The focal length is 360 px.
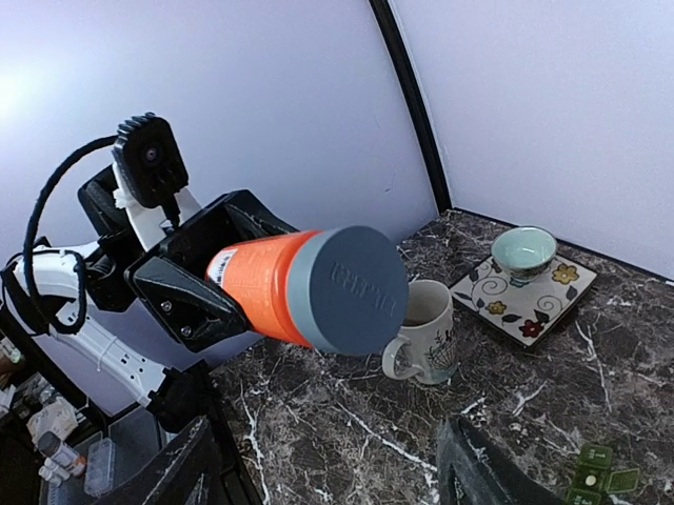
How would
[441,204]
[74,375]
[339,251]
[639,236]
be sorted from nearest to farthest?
1. [339,251]
2. [639,236]
3. [74,375]
4. [441,204]

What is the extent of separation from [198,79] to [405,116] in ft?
1.603

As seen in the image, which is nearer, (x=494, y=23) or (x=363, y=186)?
(x=494, y=23)

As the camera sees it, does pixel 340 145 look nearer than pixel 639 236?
No

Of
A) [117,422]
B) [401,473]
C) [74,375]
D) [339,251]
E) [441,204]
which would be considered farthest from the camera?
[441,204]

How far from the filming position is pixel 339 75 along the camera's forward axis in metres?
0.708

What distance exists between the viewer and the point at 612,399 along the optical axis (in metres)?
0.342

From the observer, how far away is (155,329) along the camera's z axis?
26.56 inches

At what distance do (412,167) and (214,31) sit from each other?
0.559 m

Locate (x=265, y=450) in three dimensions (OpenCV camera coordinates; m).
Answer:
(-0.095, 0.308, 0.499)

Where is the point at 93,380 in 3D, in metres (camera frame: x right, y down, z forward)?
(-0.505, 0.275, 0.634)

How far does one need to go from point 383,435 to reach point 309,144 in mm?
560

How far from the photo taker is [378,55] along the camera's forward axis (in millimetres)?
737

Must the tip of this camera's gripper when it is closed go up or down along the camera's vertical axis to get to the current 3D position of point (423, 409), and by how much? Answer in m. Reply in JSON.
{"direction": "down", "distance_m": 0.170}

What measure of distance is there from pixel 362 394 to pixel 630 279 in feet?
1.652

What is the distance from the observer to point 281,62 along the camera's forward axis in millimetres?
644

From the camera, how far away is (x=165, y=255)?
210mm

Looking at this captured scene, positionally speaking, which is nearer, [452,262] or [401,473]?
[401,473]

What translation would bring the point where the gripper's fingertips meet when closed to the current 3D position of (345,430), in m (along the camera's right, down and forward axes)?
(0.027, 0.208, 0.391)

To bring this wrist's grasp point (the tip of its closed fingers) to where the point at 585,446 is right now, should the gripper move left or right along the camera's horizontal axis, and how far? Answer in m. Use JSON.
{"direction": "right", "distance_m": 0.296}

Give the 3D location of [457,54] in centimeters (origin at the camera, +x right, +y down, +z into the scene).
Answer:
(26.7, -40.7, 62.8)

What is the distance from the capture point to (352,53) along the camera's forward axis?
0.707 m

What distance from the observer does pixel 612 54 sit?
362 mm

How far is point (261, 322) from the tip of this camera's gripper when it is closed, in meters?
0.075

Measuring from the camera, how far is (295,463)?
18.24 inches

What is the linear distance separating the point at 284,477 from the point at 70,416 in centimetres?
62.8

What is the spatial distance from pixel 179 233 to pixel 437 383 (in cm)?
43.0
